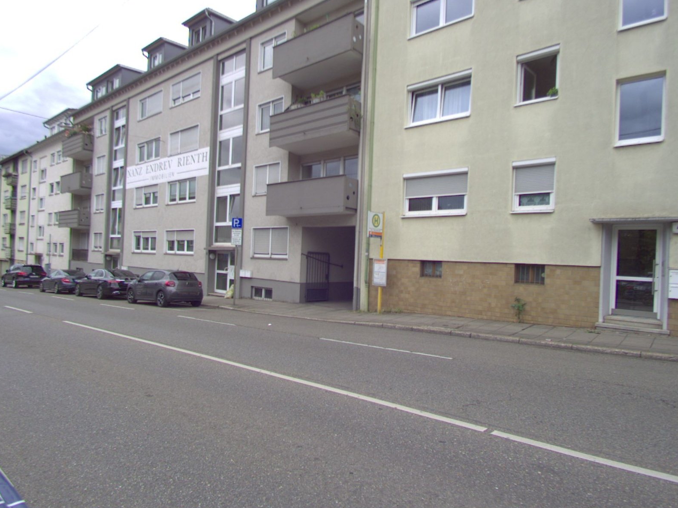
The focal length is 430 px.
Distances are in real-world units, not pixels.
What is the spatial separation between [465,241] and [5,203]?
52.1 meters

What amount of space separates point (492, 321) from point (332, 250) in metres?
8.17

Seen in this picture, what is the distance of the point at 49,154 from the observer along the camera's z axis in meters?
38.2

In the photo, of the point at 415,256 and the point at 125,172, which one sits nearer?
the point at 415,256

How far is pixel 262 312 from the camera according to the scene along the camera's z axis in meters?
15.7

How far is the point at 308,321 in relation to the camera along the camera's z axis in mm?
13679

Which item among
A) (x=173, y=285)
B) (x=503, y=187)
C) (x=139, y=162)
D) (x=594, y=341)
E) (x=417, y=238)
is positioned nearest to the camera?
(x=594, y=341)

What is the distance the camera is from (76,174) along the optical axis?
33996 millimetres

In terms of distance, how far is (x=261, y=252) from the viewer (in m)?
18.9

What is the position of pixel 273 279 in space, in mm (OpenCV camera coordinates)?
(-2800, 1036, 18166)

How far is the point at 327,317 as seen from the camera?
46.3ft

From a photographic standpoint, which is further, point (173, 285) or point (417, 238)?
point (173, 285)

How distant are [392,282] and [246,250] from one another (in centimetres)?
791

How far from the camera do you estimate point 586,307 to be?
10.9 m

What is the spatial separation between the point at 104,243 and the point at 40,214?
16220mm

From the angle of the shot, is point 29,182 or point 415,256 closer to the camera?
point 415,256

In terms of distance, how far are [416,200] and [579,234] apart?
5.08 metres

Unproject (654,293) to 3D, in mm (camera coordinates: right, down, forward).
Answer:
(8317, 1004, 11680)

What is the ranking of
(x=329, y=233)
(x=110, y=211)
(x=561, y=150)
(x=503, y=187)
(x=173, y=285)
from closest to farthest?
(x=561, y=150) → (x=503, y=187) → (x=173, y=285) → (x=329, y=233) → (x=110, y=211)

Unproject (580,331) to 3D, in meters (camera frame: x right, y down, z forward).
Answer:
(5.77, 1.81, 10.50)

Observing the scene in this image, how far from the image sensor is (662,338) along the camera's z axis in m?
9.70

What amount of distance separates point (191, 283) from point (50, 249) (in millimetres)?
28190

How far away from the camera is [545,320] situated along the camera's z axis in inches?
449
